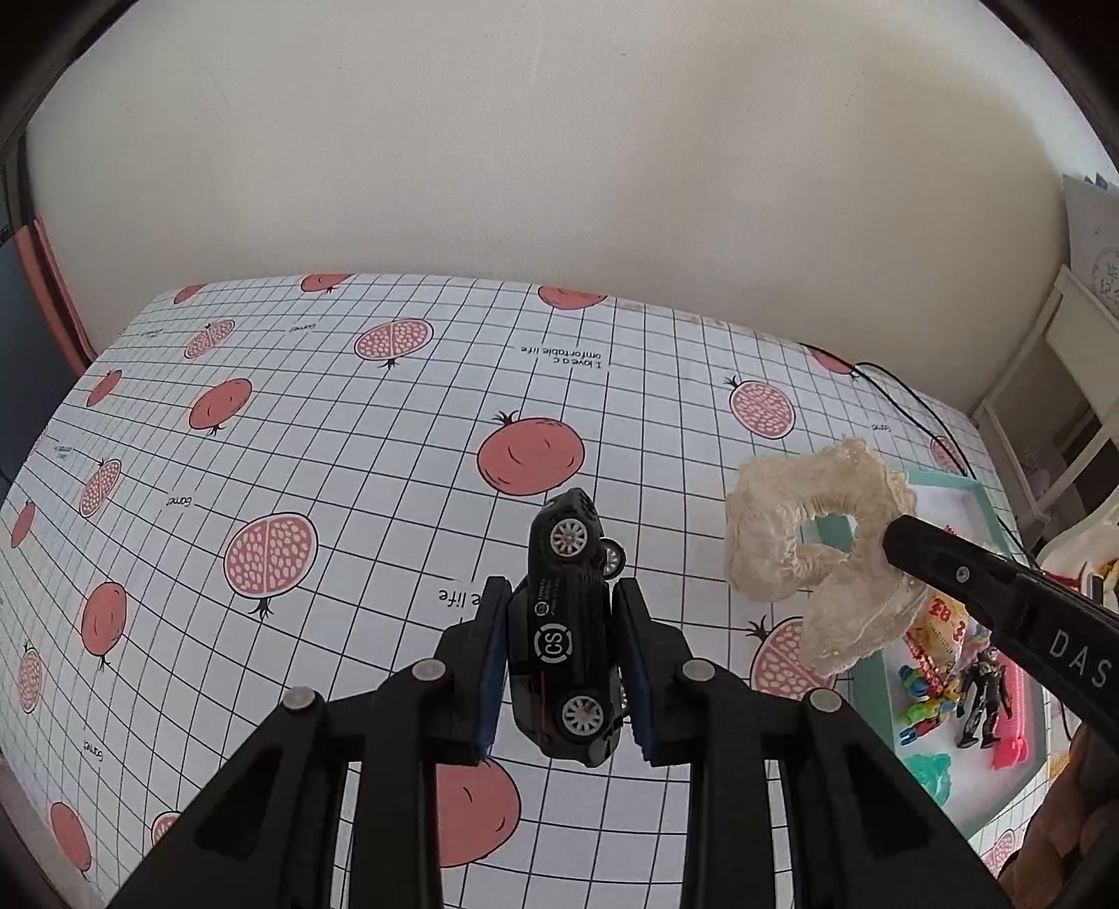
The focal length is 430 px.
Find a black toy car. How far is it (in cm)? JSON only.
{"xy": [565, 683], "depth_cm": 9.1}
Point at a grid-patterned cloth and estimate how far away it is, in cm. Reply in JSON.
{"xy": [363, 446], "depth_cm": 27.5}
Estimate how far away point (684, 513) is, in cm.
26.1
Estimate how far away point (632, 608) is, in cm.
9.8
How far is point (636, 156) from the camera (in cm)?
34.2
